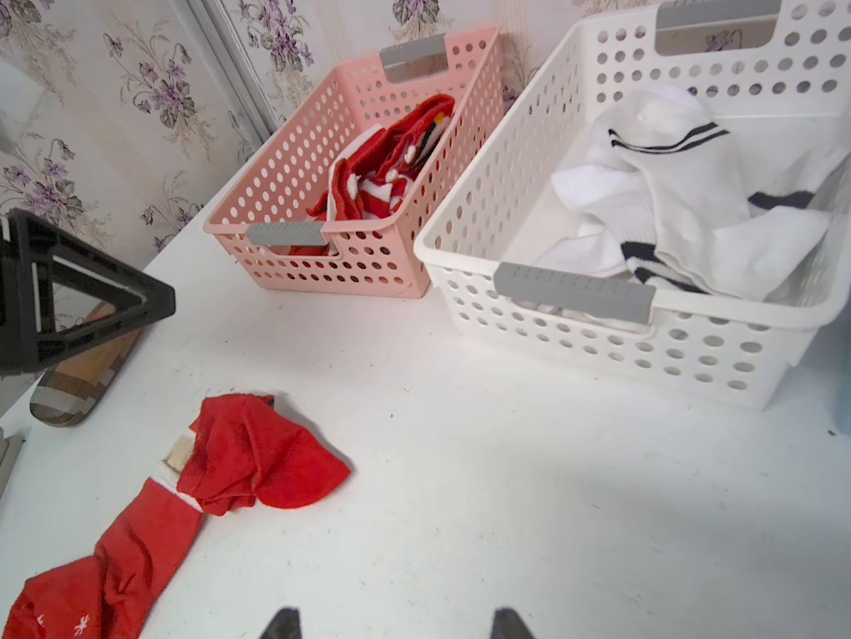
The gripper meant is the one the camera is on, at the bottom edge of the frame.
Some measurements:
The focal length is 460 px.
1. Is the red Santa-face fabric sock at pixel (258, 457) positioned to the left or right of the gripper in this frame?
Left, I think.
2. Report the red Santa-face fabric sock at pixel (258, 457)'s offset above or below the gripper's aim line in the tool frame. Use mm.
For the arm to point straight at the red Santa-face fabric sock at pixel (258, 457), its up/down shift in gripper coordinates is 97 mm down.
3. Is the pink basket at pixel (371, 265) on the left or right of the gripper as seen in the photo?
The pink basket at pixel (371, 265)? left.
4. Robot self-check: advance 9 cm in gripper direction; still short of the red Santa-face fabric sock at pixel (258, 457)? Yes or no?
yes
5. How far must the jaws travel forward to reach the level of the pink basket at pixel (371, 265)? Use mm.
The pink basket at pixel (371, 265) is 306 mm ahead.
